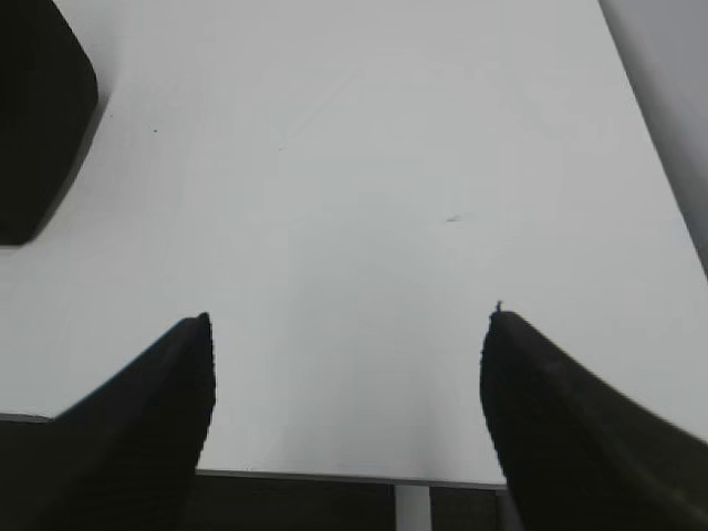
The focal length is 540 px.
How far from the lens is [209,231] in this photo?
1.212 ft

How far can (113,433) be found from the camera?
7.5 centimetres

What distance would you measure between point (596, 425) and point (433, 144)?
358mm

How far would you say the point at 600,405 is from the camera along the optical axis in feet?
0.269

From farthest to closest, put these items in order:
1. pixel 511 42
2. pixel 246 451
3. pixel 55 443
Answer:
pixel 511 42 → pixel 246 451 → pixel 55 443

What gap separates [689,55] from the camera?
44.0cm

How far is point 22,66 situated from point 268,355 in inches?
8.82

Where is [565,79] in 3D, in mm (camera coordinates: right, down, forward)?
(178, -141, 464)

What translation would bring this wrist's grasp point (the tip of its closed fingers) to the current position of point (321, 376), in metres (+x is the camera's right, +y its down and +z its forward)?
(-0.020, 0.052, 0.200)

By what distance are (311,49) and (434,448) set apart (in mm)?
336

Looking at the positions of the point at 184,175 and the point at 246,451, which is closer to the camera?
the point at 246,451

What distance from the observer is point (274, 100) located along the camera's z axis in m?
0.435

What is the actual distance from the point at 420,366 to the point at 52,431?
10.55 inches

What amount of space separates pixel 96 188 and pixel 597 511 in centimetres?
38.5

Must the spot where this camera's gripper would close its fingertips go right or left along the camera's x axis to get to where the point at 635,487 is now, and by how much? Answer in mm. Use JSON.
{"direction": "right", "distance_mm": 33}

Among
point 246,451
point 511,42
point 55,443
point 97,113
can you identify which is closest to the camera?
point 55,443

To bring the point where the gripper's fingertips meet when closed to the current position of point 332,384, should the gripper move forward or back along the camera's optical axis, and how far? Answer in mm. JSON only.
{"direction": "forward", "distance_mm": 198}

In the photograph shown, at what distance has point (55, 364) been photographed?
320 mm

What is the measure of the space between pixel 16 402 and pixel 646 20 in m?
0.564

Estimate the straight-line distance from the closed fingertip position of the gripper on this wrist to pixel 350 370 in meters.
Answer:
0.209

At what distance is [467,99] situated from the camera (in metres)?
0.446

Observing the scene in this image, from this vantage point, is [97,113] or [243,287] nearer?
[243,287]

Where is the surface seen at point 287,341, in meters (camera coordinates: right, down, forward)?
(-0.042, 0.059, 0.331)

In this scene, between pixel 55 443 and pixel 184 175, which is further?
pixel 184 175

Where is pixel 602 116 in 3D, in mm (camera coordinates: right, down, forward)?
(199, -104, 443)

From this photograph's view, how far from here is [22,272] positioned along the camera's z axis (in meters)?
0.348

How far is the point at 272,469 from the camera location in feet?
0.967
